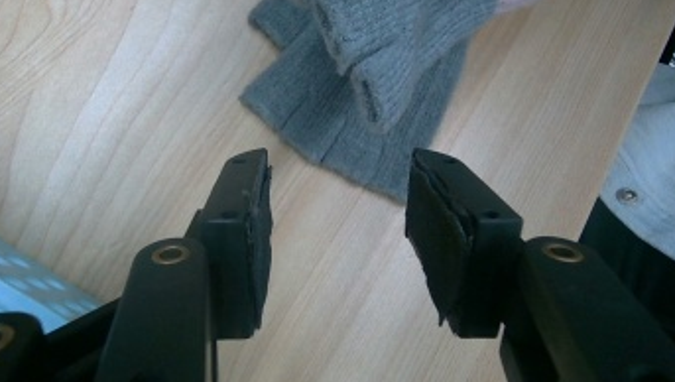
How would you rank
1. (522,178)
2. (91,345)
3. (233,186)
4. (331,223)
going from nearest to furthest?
(91,345) < (233,186) < (331,223) < (522,178)

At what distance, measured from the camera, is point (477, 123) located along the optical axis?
23.1 centimetres

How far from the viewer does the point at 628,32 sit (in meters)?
0.27

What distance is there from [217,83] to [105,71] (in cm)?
5.0

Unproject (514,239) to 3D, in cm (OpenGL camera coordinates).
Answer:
(3.2, -0.9, -7.9)

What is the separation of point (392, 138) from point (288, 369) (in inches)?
4.63

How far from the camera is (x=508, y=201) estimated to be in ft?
0.75

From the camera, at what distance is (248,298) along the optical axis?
8.2 cm

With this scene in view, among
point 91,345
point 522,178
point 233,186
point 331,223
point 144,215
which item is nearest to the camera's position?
point 91,345

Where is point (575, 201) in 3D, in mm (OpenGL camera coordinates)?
(128, -6, -238)

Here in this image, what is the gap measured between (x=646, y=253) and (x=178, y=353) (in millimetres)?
275

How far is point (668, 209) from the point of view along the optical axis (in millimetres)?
254

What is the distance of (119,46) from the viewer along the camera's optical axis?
19.2 centimetres

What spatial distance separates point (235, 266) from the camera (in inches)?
3.15

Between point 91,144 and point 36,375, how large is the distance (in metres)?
0.15

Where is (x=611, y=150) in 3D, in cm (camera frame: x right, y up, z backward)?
(15.4, 2.3, -25.0)

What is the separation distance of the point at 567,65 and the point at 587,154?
0.05m

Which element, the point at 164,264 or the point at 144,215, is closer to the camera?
the point at 164,264

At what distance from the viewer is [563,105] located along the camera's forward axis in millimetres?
247

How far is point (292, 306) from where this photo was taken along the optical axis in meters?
0.19

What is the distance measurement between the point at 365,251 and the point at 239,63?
0.11 m

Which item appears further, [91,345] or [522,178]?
[522,178]

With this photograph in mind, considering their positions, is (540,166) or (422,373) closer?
(422,373)
